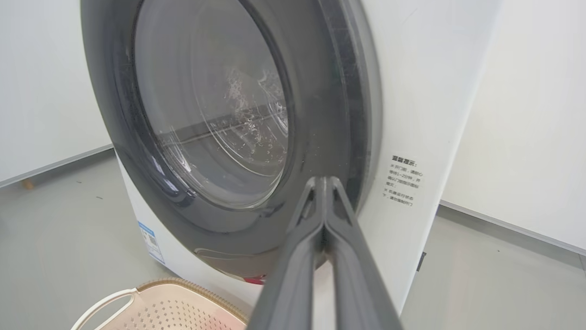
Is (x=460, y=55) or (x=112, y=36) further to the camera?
(x=112, y=36)

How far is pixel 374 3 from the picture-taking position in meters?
0.21

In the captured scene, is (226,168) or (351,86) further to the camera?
(226,168)

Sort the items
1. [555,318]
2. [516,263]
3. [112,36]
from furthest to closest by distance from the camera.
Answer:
[516,263], [555,318], [112,36]

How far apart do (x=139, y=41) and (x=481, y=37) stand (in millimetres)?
386

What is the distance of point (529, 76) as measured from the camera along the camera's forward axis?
636mm

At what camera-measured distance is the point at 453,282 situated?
2.240 ft

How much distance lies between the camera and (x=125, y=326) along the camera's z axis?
456 millimetres

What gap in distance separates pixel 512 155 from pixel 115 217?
4.109ft

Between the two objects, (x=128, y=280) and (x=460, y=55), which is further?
(x=128, y=280)

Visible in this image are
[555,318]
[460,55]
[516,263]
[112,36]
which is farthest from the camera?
[516,263]

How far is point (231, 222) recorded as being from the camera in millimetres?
369

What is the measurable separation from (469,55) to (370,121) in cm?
8.5

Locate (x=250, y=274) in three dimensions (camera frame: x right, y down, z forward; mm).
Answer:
(-58, 148, 355)

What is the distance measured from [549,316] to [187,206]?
0.88 m

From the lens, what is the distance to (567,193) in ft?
2.15

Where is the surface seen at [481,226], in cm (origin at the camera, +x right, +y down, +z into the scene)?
(69.1, 22.5, 90.6)

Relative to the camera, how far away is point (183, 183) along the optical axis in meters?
0.43

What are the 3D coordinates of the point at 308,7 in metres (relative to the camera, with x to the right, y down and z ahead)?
(0.011, -0.113, 0.197)

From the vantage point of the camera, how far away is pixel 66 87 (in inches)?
40.61

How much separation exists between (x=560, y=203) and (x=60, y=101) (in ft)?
5.53

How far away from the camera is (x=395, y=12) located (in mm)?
208

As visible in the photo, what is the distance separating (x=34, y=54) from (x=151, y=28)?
930 millimetres
